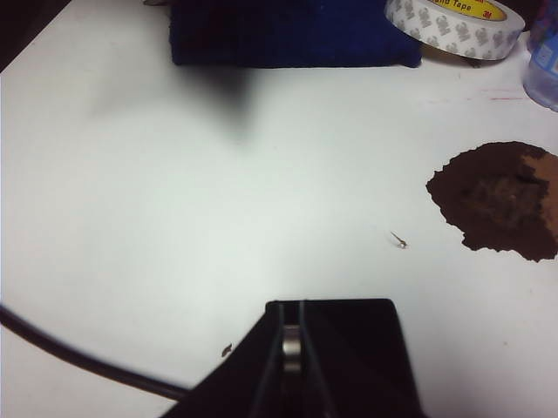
Question: How far does point x=268, y=53 lie from the point of view of this shot?
Answer: 12.1 in

Question: So how far away from us is point x=141, y=259 in this picture?
Answer: 7.3 in

Question: Guess how far point x=282, y=225 is from the lens.
Answer: 8.0 in

Question: Quick one: depth of point x=542, y=404?
Answer: 5.9 in

Question: Kindly provide the distance between point x=542, y=404 and point x=16, y=224.
Answer: 9.6 in

Question: Could you work out the distance between point x=236, y=142 and point x=519, y=203?
Answer: 6.6 in

